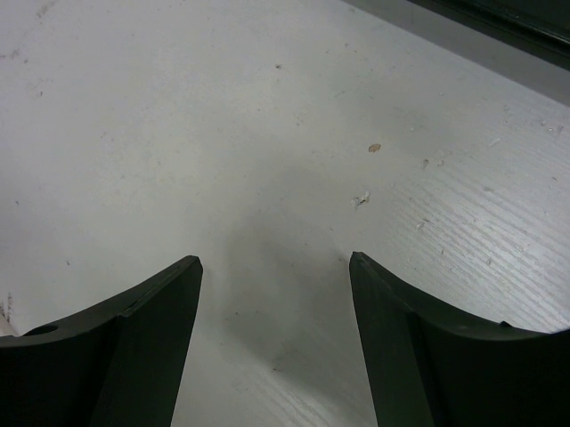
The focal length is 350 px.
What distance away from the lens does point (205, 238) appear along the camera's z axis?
0.604 ft

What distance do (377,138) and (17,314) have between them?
0.749ft

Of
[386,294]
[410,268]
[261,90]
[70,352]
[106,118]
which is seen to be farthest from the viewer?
[106,118]

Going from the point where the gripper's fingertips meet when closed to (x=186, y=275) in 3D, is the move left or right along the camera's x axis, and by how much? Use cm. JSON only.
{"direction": "left", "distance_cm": 3.2}

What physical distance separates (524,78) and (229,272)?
167 mm

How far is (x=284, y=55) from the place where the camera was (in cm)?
19.1

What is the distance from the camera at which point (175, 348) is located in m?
0.11

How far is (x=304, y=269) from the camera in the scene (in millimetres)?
169

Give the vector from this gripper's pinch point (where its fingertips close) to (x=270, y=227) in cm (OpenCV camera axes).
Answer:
(-0.3, -1.4, 2.7)

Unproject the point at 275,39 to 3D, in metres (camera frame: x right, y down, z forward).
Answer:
(-0.006, -0.099, 0.194)

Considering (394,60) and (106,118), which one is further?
(106,118)

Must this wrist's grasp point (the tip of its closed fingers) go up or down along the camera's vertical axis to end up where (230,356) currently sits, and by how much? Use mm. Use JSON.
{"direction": "down", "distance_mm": 49}

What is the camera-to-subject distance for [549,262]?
145mm

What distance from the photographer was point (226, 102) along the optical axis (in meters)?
0.20

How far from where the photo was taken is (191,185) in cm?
19.2

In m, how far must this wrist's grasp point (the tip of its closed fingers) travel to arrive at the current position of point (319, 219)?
0.04

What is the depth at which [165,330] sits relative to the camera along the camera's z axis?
0.11 m

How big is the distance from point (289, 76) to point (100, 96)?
0.400 feet

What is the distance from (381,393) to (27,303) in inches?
8.20

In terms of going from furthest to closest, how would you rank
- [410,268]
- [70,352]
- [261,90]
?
[261,90], [410,268], [70,352]

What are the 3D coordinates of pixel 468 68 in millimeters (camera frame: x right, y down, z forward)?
(87, -71, 166)

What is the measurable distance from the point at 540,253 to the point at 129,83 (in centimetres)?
23.6

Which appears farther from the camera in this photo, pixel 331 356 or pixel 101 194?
pixel 101 194

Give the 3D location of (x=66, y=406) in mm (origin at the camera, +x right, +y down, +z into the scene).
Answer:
(-39, 34, 62)

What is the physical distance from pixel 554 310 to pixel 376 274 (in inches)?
3.40

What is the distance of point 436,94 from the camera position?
0.17 meters

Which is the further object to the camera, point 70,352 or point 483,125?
point 483,125
